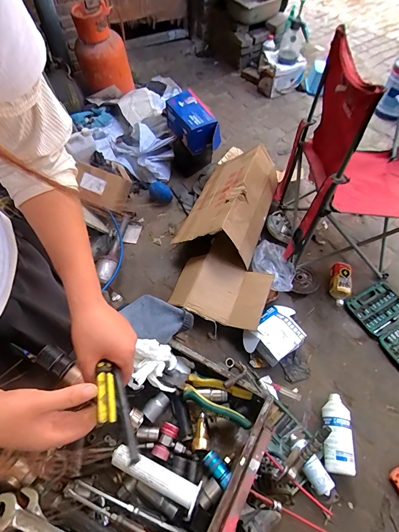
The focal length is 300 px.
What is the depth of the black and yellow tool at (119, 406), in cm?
34.2
